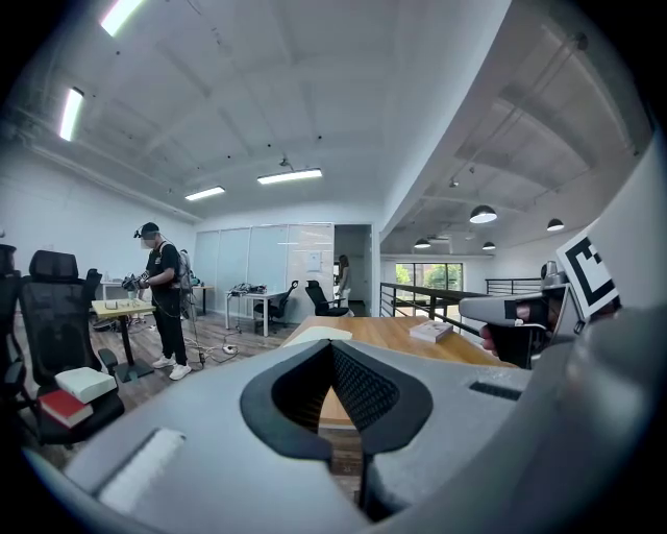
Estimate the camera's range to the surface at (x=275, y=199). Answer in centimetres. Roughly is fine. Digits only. 385
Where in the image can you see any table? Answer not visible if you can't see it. (x=386, y=331)
